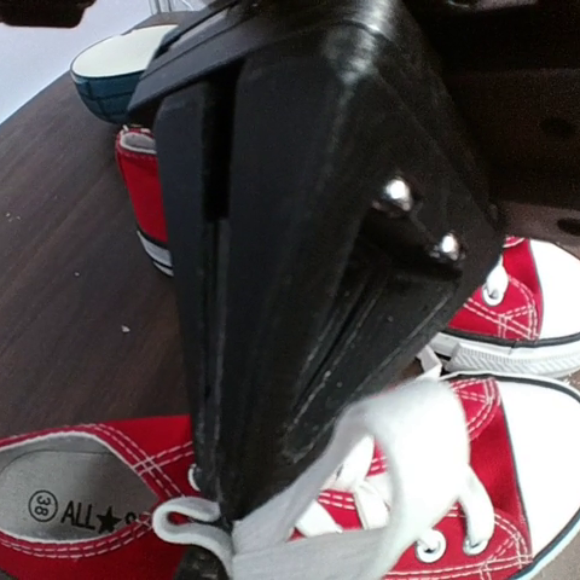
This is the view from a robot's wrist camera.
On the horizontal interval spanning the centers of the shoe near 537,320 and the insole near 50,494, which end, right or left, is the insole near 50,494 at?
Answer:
left
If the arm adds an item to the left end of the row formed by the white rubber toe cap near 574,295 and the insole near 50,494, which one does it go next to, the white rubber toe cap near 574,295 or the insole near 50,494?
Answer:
the insole
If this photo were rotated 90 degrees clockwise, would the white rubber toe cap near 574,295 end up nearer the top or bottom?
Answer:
bottom
